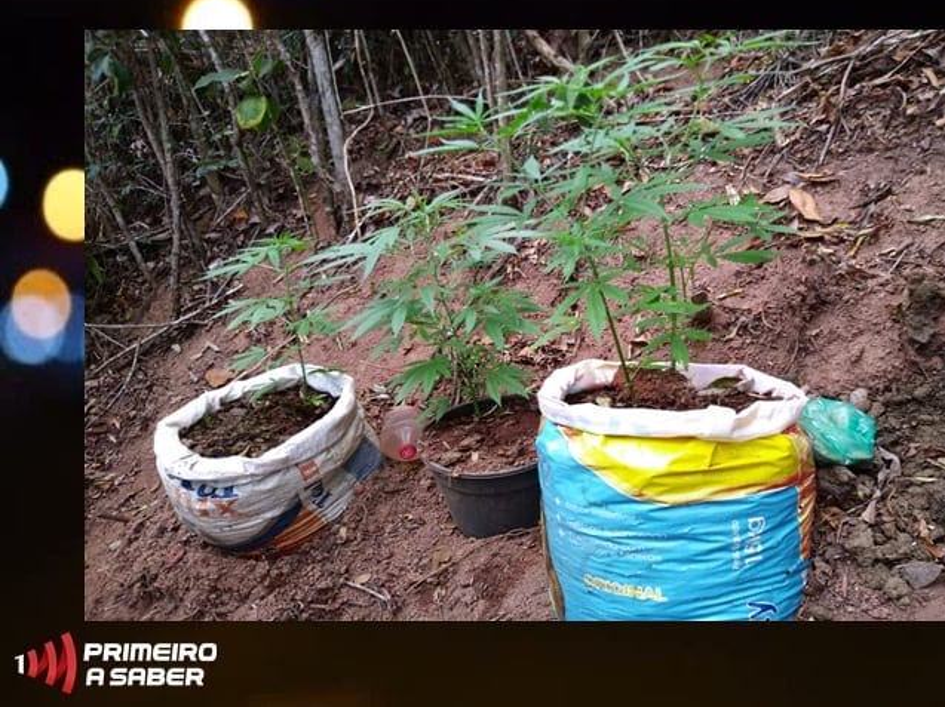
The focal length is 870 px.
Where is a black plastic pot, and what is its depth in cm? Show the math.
Pixel: (488, 491)
Opposite edges: (436, 421), (518, 528)
Span in pixels = √((518 - 436)² + (528 - 421)²) = 135 px
Real span ≈ 20.0 cm
Depth = focal length × real span / span in pixels = 870 × 20.0 / 135 = 128.9 cm
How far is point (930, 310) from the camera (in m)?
1.366
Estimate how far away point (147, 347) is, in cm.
147.0
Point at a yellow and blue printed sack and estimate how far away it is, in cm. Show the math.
Pixel: (674, 503)
Opposite edges: (540, 485), (810, 520)
Span in pixels = √((810 - 540)² + (520 - 485)²) = 272 px
Real span ≈ 35.8 cm
Depth = focal length × real span / span in pixels = 870 × 35.8 / 272 = 114.5 cm
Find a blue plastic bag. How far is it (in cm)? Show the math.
Pixel: (838, 432)
Opposite edges: (803, 409), (873, 452)
Span in pixels = √((873 - 803)² + (452 - 409)²) = 82 px
Real span ≈ 12.1 cm
Depth = focal length × real span / span in pixels = 870 × 12.1 / 82 = 128.4 cm
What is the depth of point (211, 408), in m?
1.396
